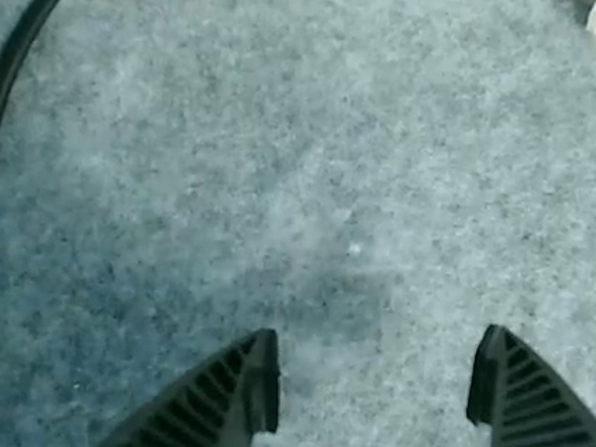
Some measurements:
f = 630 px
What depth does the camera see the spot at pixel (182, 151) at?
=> Close to 163 mm.
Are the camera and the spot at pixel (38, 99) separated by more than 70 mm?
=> yes
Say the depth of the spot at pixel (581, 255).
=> Roughly 166 mm.
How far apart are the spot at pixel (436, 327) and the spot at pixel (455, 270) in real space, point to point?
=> Estimated: 16 mm.
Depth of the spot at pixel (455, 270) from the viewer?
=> Its depth is about 162 mm.
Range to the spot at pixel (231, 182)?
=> Approximately 163 mm.
